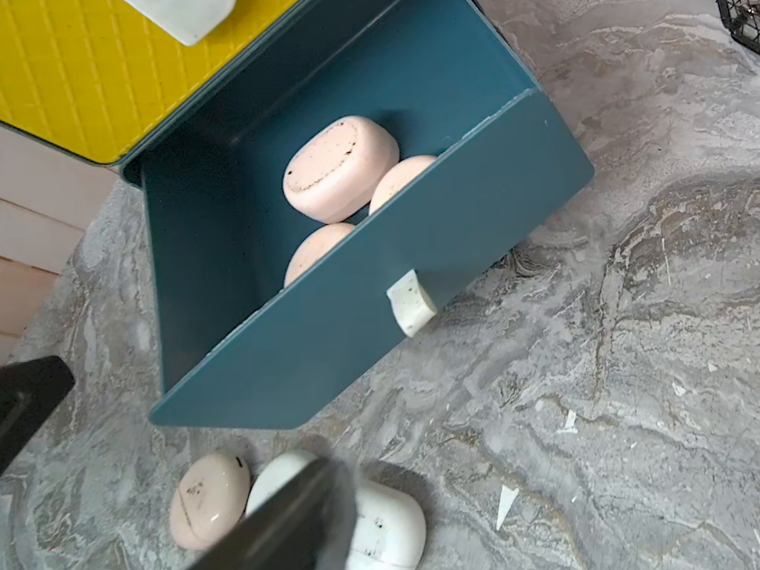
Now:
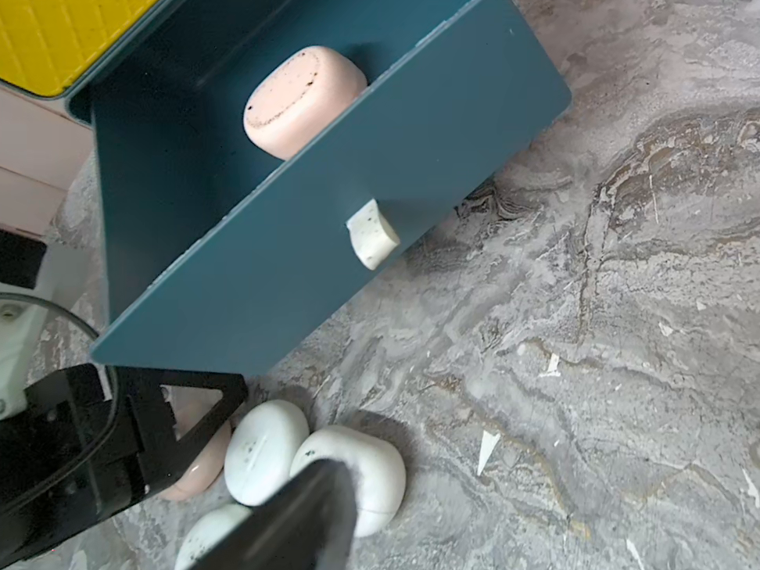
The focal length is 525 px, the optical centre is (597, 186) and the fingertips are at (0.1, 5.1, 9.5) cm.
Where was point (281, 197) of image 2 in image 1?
[333, 272]
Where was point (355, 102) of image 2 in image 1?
[402, 183]
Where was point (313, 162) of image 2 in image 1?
[364, 241]
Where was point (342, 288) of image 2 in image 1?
[377, 351]
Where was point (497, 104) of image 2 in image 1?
[530, 184]
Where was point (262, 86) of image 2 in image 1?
[301, 152]
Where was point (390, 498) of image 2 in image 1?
[410, 551]
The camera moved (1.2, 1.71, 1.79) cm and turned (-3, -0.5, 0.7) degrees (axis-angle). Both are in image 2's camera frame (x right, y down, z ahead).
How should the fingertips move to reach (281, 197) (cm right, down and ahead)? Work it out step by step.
In image 1: (333, 272)
Lens distortion: small
With the camera's turn undone = (333, 272) rotated by (3, 0.5, -0.7) degrees = (342, 247)
Parallax in x = 342 - 281 = 61 px
Pixels from centre = 342 - 597 = -255 px
Depth = (focal length * move right - pixels from centre * move ahead) / parallax = (525 * 1.2 - (-255) * 1.79) / 61 = (630 - (-456.45)) / 61 = 1086.45 / 61 = 17.8 cm
Right of the camera = (x - centre x) * depth / focal length = (281 - 597) * 17.8 / 525 = -10.7 cm
Down from the camera = (y - centre y) * depth / focal length = (197 - 186) * 17.8 / 525 = 0.4 cm
Offset = (right, down, depth) - fingertips = (-10.7, 0.4, 17.8) - (0.1, 5.1, 9.5) = (-10.8, -4.7, 8.3) cm
If I closed now, would that point be between the fingertips? no
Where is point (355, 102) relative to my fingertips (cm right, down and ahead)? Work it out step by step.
In image 1: (402, 183)
Lens distortion: small, but non-square pixels can throw off triangulation
Depth by eye ~ 17.1 cm
Right of the camera ~ -7.9 cm
Down from the camera ~ -2.5 cm
Offset = (right, down, depth) - fingertips = (-7.9, -2.5, 17.1) - (0.1, 5.1, 9.5) = (-8.0, -7.6, 7.6) cm
If I closed now, would that point be between the fingertips? no
